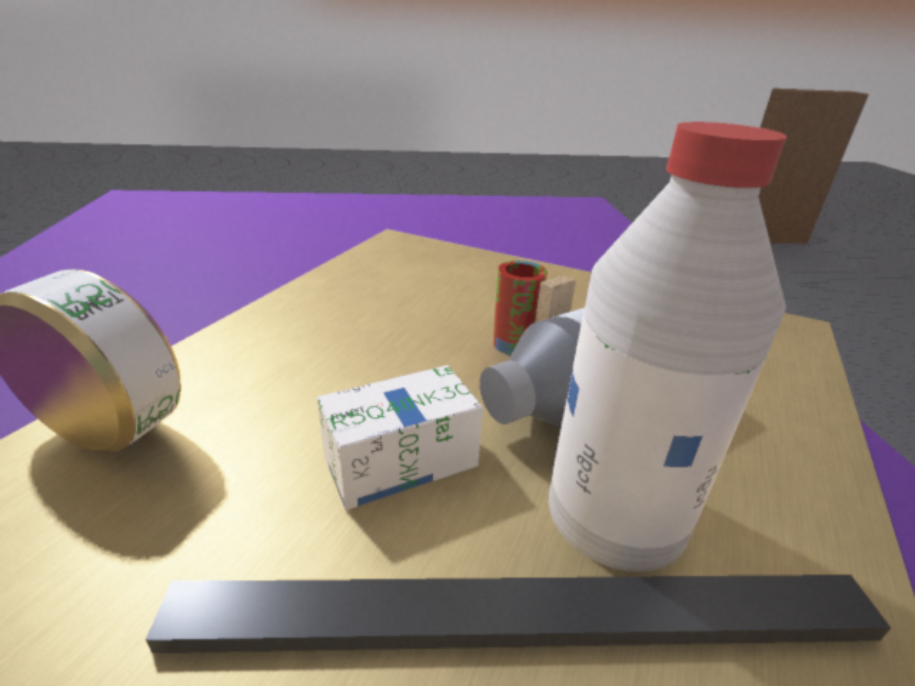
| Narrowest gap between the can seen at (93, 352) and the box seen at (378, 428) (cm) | 6.9 cm |
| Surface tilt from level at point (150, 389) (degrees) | 88° |
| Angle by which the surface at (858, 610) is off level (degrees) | 0° |
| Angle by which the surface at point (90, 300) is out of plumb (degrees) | 63° |
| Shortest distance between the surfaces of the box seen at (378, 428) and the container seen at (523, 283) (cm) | 8.1 cm |
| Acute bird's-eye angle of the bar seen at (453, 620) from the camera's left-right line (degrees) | 2° |
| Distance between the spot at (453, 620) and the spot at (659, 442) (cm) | 9.6 cm |
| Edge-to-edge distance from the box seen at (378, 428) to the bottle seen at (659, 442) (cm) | 3.7 cm |
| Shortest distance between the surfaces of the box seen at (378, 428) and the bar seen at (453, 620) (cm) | 3.9 cm |
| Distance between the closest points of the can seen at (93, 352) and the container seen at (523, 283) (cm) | 18.6 cm |
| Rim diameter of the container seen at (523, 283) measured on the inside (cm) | 2.3 cm |
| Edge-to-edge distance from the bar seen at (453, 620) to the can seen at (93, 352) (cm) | 7.7 cm |
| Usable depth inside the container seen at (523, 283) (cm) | 4.9 cm |
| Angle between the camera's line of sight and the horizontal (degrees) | 32° |
